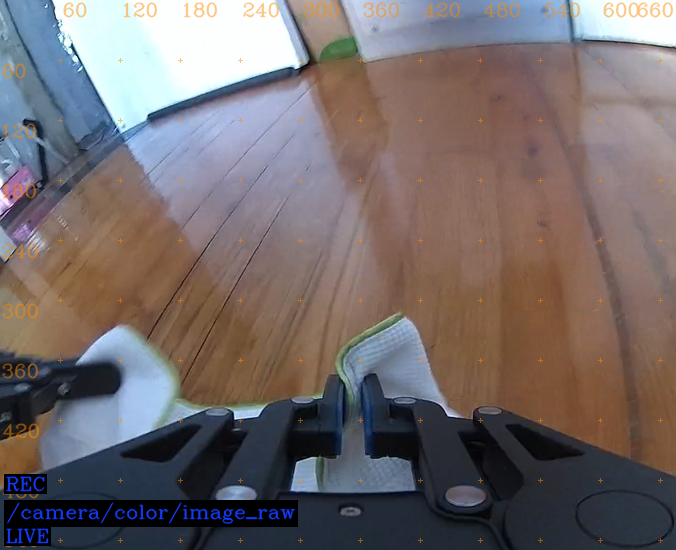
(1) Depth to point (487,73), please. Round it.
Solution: 58 cm
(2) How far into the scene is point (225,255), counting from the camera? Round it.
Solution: 39 cm
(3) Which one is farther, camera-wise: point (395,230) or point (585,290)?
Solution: Point (395,230)
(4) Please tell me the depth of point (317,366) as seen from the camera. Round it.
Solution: 26 cm
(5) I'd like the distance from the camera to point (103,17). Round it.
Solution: 93 cm
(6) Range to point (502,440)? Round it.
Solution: 7 cm
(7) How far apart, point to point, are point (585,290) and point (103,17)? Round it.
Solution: 153 cm
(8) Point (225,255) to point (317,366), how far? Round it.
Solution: 19 cm
